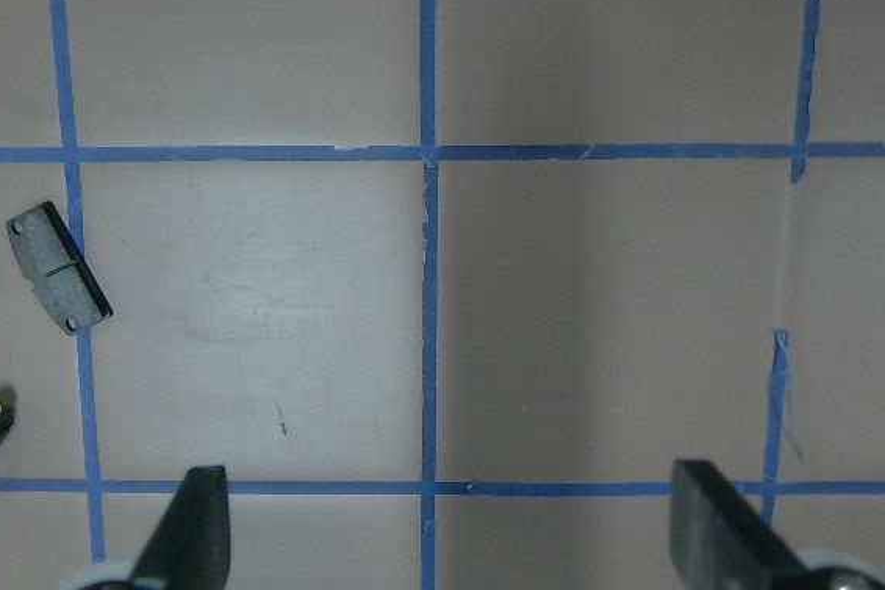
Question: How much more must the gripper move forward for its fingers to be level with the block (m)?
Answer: 0.328 m.

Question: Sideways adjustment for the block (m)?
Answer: Left by 0.240 m.

